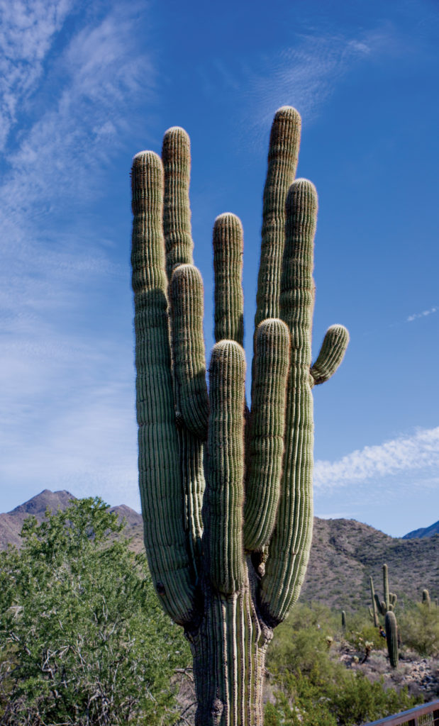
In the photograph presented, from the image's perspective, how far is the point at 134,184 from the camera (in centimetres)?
762

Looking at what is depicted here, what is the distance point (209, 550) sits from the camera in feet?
20.1

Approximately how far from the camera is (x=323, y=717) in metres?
11.9

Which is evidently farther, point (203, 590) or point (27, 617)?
point (27, 617)

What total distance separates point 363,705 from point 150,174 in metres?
11.7

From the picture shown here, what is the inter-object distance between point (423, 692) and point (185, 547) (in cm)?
1517

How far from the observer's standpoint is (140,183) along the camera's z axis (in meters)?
7.56

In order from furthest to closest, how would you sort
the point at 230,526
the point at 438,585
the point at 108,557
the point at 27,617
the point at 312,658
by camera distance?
the point at 438,585, the point at 312,658, the point at 108,557, the point at 27,617, the point at 230,526

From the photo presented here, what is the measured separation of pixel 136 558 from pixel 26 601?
3.21 meters

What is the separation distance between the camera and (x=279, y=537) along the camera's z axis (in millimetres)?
6445

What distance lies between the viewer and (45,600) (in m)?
11.6

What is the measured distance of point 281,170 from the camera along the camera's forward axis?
25.8 ft

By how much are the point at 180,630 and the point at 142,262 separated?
8.26 m

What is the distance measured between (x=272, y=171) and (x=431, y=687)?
17579 millimetres

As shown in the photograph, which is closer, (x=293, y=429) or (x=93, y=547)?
(x=293, y=429)

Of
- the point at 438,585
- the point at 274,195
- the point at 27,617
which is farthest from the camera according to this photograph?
the point at 438,585

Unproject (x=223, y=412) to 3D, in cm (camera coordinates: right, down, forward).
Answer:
(4, 46, 595)

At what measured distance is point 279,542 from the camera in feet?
21.1

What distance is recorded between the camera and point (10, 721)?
1203 cm

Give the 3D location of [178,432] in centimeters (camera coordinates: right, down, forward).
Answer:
(-44, 75, 690)

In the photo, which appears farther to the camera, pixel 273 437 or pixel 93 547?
pixel 93 547

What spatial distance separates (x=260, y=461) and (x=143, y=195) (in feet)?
11.3

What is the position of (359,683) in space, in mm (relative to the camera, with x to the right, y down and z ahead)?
(2998, 6851, 13797)
